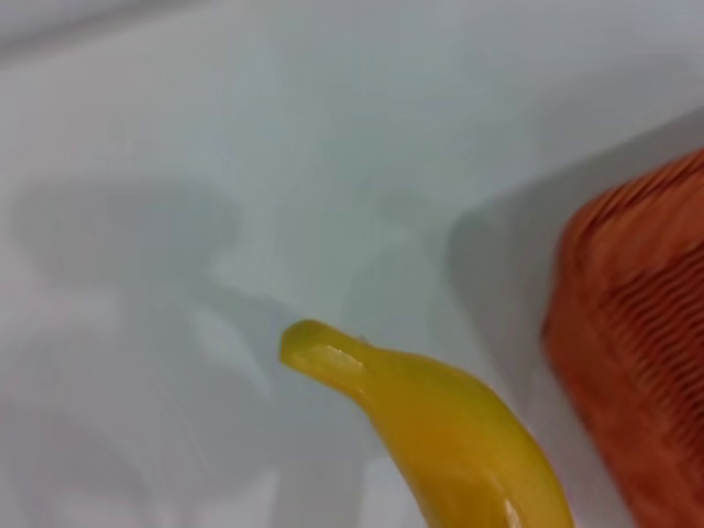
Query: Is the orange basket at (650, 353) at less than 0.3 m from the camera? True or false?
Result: False
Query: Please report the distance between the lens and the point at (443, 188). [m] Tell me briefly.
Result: Looks like 0.38 m.
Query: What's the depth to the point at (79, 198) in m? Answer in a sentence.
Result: It's 0.34 m away.
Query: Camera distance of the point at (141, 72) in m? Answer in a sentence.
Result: The depth is 0.37 m.
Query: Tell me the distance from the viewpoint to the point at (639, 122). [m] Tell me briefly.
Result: Approximately 0.42 m.
